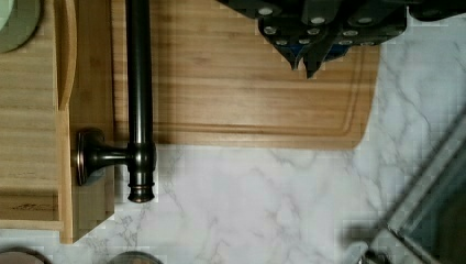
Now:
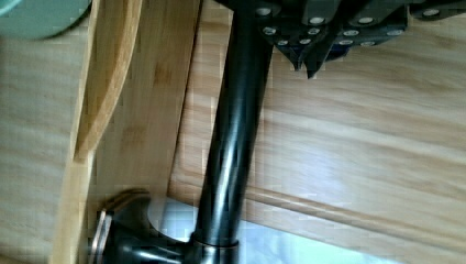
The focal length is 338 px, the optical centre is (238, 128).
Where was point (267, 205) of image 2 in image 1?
hidden
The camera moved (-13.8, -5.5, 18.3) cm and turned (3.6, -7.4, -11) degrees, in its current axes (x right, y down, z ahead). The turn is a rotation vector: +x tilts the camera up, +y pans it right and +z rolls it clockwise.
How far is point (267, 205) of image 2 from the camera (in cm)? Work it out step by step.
In image 1: hidden, so can't triangulate
Estimated depth ≈ 23.7 cm
